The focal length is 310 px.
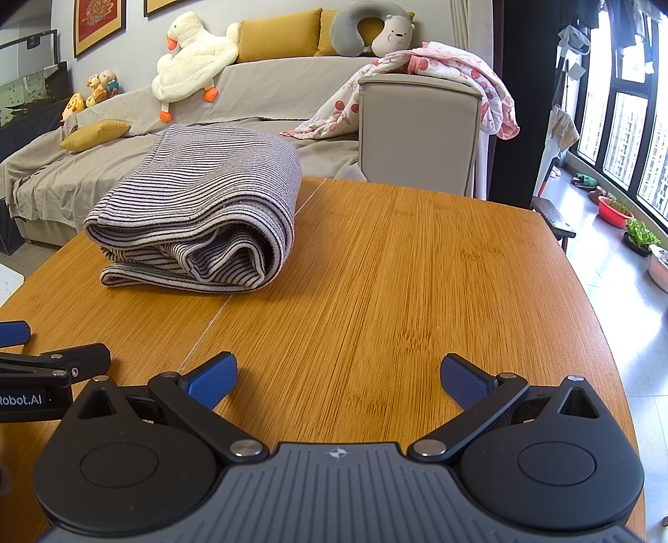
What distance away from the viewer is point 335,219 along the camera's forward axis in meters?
0.279

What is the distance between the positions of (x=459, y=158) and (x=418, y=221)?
356mm

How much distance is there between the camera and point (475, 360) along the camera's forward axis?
0.509 ft

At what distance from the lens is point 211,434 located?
6.0 centimetres

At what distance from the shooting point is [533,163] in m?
0.931

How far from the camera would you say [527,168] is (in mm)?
947

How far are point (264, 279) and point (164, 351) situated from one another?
7.6cm

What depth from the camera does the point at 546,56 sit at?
65.1cm

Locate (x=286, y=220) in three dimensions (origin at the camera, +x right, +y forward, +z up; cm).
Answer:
(-3.0, 18.2, 3.8)

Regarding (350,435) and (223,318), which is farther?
(223,318)

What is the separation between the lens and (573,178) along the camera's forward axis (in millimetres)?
2354

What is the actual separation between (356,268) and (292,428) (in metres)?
0.124

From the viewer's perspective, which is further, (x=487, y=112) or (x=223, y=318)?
(x=487, y=112)

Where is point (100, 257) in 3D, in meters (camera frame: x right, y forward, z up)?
(-0.228, 0.236, 0.025)

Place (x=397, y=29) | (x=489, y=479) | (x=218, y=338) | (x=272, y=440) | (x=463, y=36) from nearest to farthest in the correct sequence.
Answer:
(x=489, y=479) → (x=272, y=440) → (x=218, y=338) → (x=463, y=36) → (x=397, y=29)

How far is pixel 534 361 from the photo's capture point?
151 mm

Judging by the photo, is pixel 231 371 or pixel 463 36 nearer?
pixel 231 371

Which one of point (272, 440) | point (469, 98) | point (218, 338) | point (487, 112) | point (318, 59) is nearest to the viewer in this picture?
point (272, 440)

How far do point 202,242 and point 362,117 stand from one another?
0.502 m

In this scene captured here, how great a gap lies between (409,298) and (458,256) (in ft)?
0.235

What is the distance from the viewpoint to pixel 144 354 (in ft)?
0.506

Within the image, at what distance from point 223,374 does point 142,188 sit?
0.536 ft

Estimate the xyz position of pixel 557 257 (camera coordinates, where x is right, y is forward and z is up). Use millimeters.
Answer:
(205, 236, 24)
